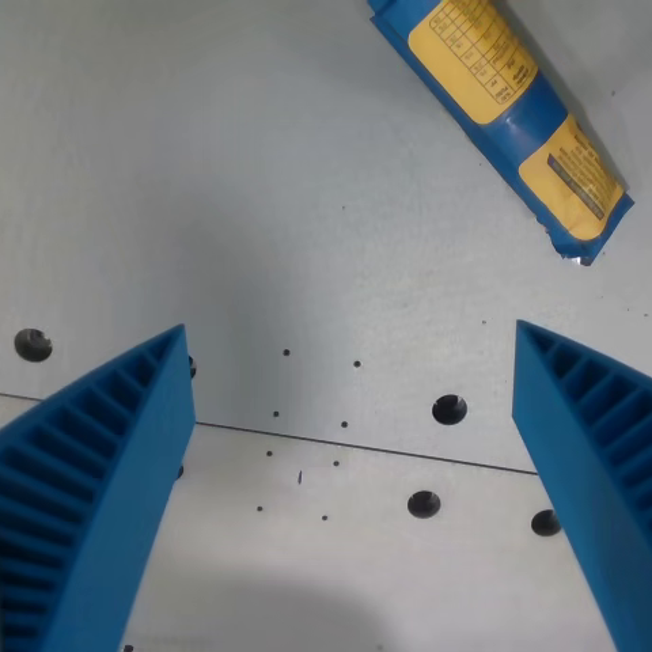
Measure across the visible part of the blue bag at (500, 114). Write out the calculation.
True size ~ 3.8 cm
Edge pixels: (470, 139), (546, 78)
Size in the image = sqrt((546 - 470)**2 + (139 - 78)**2) = 97 px
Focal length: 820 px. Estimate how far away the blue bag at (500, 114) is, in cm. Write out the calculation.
Distance from the camera = focal length * true size / size in the image = 820 * 3.8 / 97 = 32.1 cm
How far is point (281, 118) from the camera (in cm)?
36.1
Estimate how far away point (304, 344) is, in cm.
40.8
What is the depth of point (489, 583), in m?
0.469
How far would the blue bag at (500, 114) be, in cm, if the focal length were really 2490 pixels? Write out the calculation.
Distance from the camera = focal length * true size / size in the image = 2490 * 3.8 / 97 = 97.5 cm
